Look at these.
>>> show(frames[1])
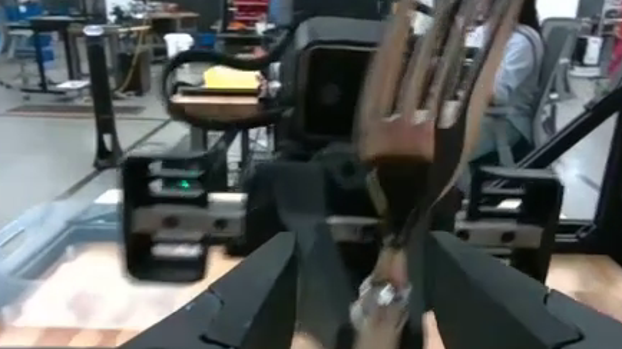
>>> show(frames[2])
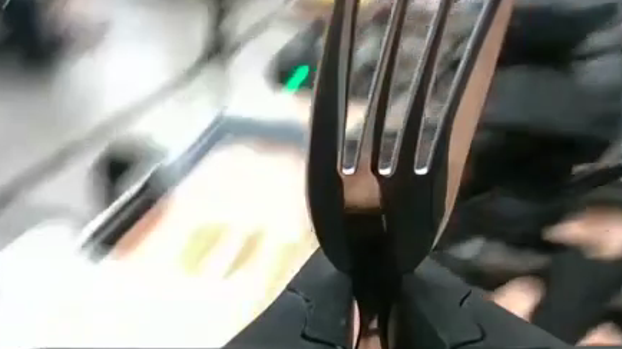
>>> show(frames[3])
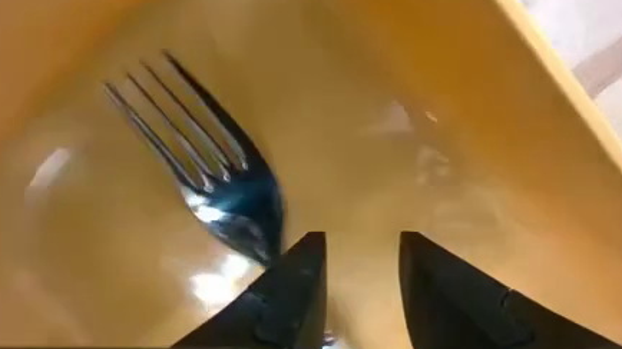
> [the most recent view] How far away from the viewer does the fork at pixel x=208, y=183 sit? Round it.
~0.13m.
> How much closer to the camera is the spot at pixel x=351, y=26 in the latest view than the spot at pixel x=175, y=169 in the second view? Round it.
0.44m.
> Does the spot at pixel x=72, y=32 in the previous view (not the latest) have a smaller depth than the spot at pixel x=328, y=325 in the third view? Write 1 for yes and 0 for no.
0
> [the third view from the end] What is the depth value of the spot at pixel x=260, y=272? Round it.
~0.08m.
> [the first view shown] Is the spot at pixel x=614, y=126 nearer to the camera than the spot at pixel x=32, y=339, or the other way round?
The spot at pixel x=32, y=339.
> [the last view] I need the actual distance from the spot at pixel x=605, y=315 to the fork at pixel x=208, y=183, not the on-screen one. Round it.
~0.12m.
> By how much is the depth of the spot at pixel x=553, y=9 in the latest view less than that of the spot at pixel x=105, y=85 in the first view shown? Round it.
3.08m.
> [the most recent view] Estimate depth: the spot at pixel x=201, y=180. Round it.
~0.13m.
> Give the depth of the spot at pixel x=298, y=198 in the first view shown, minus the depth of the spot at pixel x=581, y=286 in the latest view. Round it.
0.04m.
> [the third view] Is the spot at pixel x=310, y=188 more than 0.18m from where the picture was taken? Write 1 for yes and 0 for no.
0
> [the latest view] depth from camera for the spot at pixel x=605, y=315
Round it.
~0.13m.
